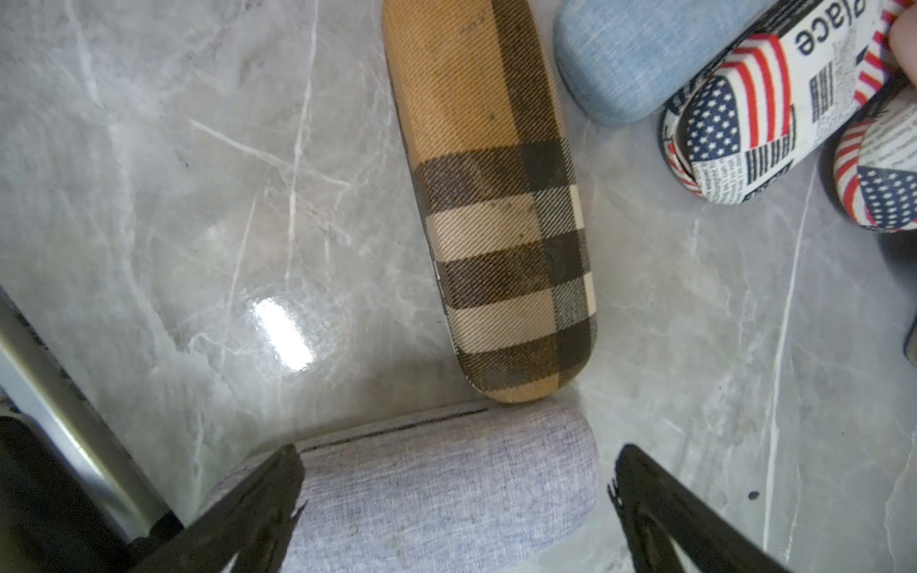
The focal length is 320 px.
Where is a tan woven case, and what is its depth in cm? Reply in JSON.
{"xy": [473, 82], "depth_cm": 10.9}
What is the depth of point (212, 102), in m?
0.130
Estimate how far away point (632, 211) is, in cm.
16.0
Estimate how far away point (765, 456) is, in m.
0.180
